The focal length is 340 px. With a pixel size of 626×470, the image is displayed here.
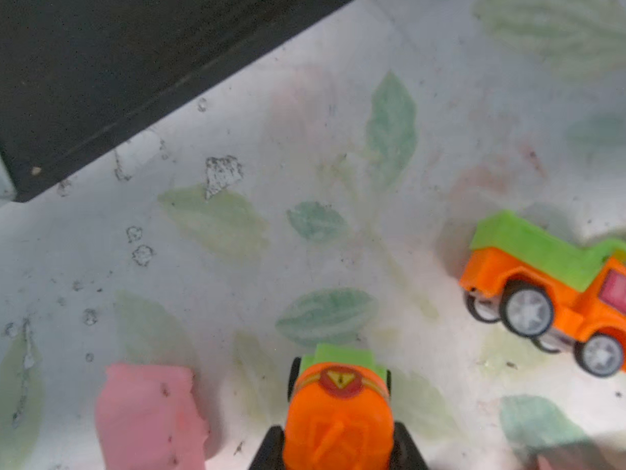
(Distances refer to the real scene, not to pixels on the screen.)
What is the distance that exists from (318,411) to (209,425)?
2.80 inches

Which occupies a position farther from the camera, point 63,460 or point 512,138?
point 63,460

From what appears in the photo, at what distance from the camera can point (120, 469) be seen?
10.1cm

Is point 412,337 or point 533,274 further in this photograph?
point 412,337

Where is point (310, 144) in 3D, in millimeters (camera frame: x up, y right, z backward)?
(30, 0, -123)

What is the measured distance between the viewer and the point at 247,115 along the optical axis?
0.13 m

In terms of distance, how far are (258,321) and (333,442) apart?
0.06 meters

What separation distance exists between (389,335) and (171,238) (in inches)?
3.39

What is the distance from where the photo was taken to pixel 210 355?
12.8cm

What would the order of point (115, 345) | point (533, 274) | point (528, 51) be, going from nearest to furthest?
point (533, 274) → point (528, 51) → point (115, 345)

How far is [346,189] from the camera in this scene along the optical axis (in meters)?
0.12

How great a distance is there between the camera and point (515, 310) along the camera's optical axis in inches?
3.47

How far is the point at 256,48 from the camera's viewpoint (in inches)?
4.76

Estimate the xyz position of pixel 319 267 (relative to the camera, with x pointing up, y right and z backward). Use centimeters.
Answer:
(-1.1, 0.3, -12.2)

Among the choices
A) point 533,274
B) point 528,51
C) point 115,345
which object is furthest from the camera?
point 115,345

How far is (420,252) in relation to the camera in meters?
0.12

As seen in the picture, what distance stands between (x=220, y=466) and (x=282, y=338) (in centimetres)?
5.0

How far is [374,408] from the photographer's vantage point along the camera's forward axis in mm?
74

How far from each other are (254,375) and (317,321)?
30 millimetres

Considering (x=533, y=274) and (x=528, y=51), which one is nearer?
(x=533, y=274)

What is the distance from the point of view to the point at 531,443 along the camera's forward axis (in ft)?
0.37

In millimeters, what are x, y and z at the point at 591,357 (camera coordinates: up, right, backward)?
(-30, 74, -88)

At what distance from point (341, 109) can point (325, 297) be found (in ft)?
0.20
